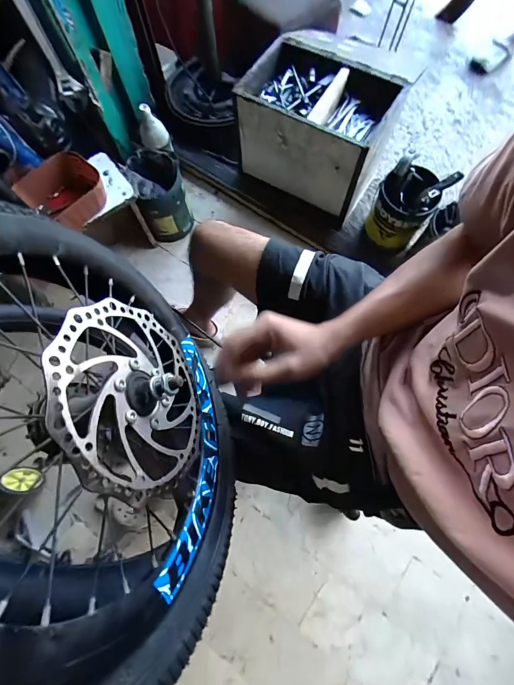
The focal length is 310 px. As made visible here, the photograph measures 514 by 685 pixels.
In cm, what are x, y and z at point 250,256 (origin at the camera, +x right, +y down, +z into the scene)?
(-1.0, -13.7, 49.7)

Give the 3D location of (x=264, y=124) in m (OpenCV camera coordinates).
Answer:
(0.020, -0.616, 0.883)

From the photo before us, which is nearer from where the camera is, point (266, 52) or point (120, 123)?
point (266, 52)

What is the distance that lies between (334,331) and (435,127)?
1528 millimetres

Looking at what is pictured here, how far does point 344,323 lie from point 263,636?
83.5 centimetres

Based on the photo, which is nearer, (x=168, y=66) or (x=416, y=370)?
(x=416, y=370)

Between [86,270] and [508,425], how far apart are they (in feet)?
1.135

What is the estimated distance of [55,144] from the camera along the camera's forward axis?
944mm

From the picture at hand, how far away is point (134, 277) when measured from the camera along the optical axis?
0.346 metres

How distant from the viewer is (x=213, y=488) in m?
0.337

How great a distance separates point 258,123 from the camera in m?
0.885

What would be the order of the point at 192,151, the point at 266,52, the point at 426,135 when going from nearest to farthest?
the point at 266,52, the point at 192,151, the point at 426,135

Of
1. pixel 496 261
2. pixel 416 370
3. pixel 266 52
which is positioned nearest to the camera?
pixel 496 261

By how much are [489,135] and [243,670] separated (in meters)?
1.981

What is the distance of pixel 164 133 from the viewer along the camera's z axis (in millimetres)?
1035

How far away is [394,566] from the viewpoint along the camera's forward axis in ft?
2.568

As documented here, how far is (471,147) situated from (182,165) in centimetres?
117.8

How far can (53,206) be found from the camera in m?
0.811

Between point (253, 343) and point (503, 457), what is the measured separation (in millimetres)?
218

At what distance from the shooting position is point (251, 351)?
326mm

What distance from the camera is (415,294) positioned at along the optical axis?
1.180 ft

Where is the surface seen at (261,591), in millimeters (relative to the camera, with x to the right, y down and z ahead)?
(12, 618, 778)

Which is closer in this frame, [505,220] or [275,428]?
[505,220]
